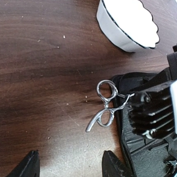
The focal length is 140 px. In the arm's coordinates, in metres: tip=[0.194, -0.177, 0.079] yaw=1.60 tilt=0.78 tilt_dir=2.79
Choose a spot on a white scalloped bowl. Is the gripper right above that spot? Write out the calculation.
White scalloped bowl: pixel (128, 20)
Spot straight below the gripper: (51, 145)
Gap right in the picture: about 0.108 m
Gap up in the picture: about 0.186 m
Picture right, in the arm's axes = (cos(yaw), sin(yaw)) = (cos(1.60), sin(1.60)) = (-0.029, 1.000)
Picture up, in the arm's axes = (-sin(yaw), cos(yaw)) = (-1.000, -0.029)
Move = gap right * picture right + gap up * picture up = 0.108 * (-0.029, 1.000) + 0.186 * (-1.000, -0.029) = (-0.189, 0.103) m
Target = tip + move = (0.194, -0.177) + (-0.189, 0.103) = (0.005, -0.074) m
Distance to move = sqrt((-0.189)^2 + 0.103^2) = 0.215 m
Lined up (within 0.02 m)? 0.215 >= 0.02, so no
